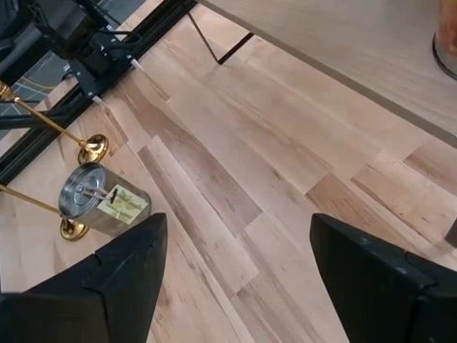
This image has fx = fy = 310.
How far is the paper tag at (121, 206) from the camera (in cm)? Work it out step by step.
True size ≈ 3.6 cm
Edges: (115, 217), (130, 192)
Apparent size = sqrt((130 - 115)^2 + (217 - 192)^2) = 29 px
Distance = focal length * true size / apparent size = 310 * 3.6 / 29 = 38.5 cm
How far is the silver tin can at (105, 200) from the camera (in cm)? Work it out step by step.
True size ≈ 7.1 cm
Edges: (90, 227), (120, 177)
Apparent size = sqrt((120 - 90)^2 + (227 - 177)^2) = 58 px
Distance = focal length * true size / apparent size = 310 * 7.1 / 58 = 37.9 cm
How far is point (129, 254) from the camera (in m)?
0.072
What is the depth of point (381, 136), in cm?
32.6
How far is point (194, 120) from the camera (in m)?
0.473
